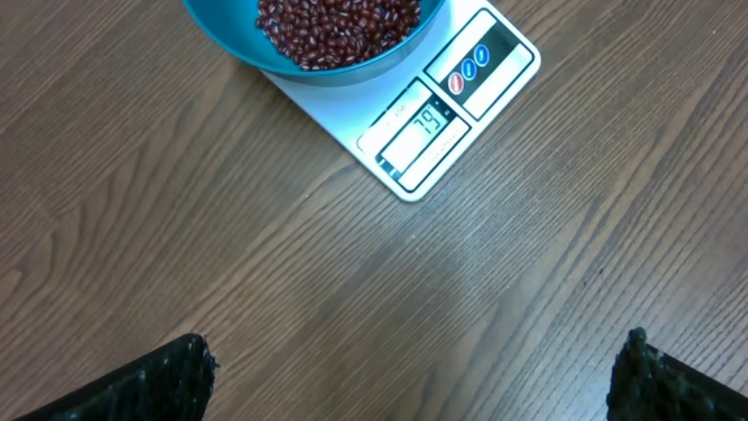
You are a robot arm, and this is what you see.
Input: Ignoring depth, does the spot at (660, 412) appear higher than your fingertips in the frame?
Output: No.
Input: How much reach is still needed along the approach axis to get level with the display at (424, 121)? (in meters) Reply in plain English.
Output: Something like 0.238 m.
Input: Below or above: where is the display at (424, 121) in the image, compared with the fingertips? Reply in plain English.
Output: The display at (424, 121) appears above the fingertips in the image.
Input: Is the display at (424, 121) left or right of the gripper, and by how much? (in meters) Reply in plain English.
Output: Probably 0.004 m right.
